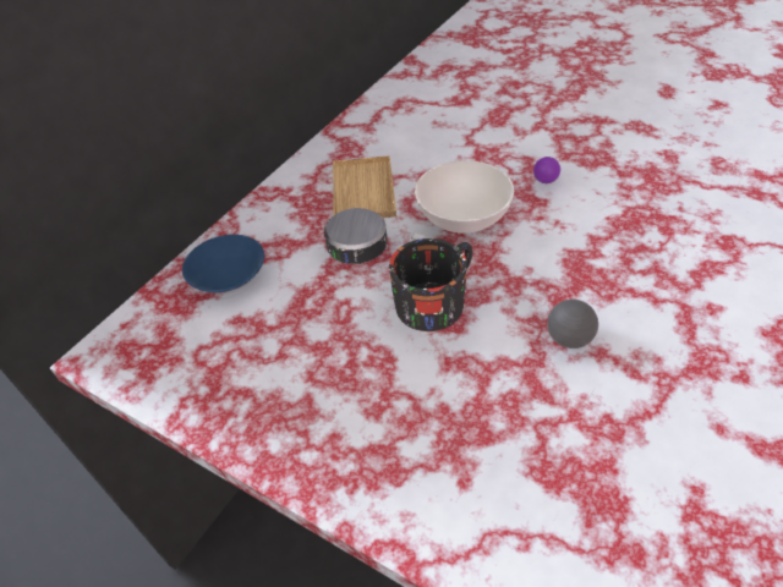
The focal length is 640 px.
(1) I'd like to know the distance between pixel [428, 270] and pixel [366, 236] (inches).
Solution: approx. 3.9 inches
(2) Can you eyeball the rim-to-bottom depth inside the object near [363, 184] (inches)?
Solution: approx. 0.4 inches
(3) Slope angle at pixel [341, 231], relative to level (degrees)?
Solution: approx. 0 degrees
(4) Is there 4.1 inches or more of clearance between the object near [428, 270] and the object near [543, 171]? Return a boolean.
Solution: true
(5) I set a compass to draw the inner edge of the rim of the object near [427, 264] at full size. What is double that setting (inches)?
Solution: approx. 3.2 inches
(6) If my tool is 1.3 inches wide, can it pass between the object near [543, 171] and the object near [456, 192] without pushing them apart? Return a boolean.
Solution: true
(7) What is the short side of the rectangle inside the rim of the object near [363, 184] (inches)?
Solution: approx. 3.4 inches
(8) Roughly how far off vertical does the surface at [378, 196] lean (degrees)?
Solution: approx. 90 degrees
